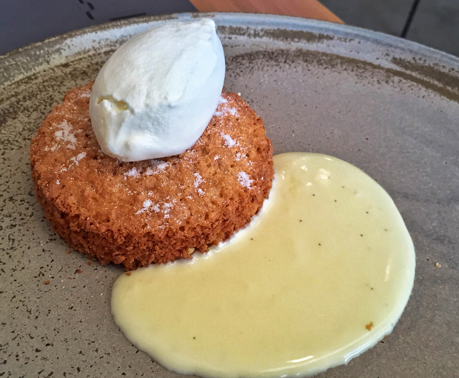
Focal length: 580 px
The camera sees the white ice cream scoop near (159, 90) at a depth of 188 millimetres.
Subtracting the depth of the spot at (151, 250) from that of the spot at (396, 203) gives 31 millimetres.
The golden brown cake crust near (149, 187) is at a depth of 198 millimetres.
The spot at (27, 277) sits 201 millimetres from the camera.
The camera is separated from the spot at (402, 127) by 254 millimetres.
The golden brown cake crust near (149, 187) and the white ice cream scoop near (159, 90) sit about 33 millimetres from each other.
